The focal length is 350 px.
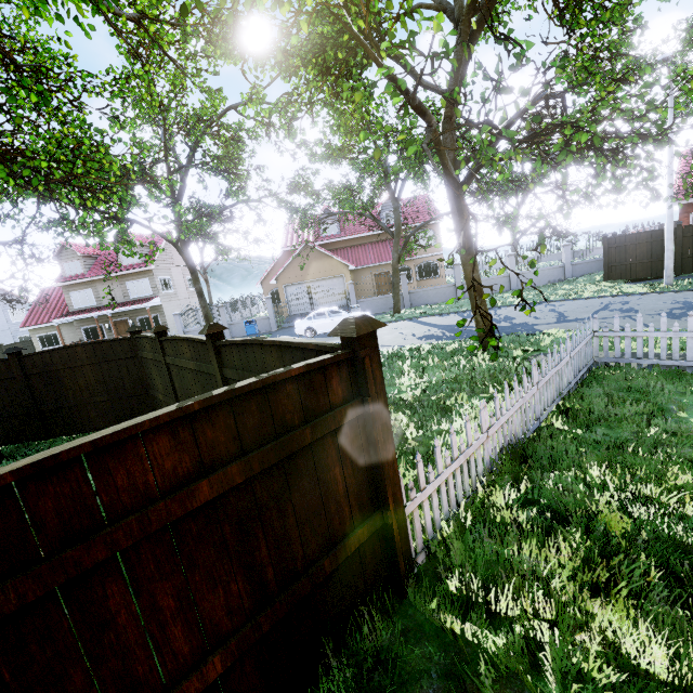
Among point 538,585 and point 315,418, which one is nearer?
point 315,418

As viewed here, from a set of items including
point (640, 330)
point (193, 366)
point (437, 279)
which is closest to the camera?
point (193, 366)

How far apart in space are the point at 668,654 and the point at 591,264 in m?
26.8

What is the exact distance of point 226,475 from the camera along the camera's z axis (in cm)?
200

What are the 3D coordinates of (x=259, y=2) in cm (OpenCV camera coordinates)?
(-104, -412, 415)

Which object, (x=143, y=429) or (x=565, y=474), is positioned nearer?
(x=143, y=429)

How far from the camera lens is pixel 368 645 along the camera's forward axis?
2.70 metres

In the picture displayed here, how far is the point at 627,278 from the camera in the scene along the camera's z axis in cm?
1911

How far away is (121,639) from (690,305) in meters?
16.9

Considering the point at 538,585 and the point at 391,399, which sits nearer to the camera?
the point at 538,585

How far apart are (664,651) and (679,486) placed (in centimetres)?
214

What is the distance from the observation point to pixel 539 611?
106 inches

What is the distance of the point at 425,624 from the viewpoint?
9.43 ft

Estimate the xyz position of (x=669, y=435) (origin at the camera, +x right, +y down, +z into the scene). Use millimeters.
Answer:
(4201, 1161, 4504)

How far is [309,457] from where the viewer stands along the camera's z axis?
2.44 meters

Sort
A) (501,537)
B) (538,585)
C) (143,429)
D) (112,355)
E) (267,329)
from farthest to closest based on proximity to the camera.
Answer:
(267,329), (112,355), (501,537), (538,585), (143,429)

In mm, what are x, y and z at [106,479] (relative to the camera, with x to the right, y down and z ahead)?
(-1132, 626, 1635)

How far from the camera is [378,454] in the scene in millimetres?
2820

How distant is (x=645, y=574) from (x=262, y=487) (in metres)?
2.99

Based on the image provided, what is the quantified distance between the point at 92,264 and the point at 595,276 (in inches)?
1502

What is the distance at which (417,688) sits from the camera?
2451 mm

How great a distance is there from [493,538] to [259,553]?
2.33 m

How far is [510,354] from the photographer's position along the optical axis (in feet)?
32.2
